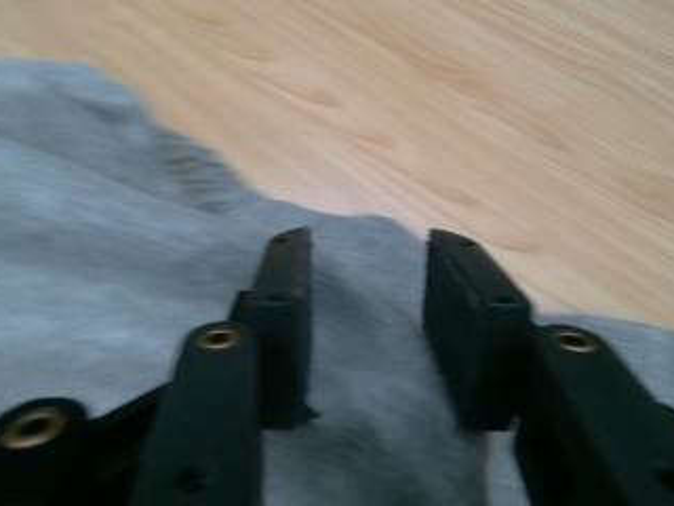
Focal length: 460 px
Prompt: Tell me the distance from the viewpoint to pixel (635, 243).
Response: 19.6 centimeters.

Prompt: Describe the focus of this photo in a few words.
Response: Soft and blurry overall

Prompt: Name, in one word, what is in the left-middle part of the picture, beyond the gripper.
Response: Fabric

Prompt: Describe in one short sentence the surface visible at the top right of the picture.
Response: It is a light surface with a wood-grain pattern.

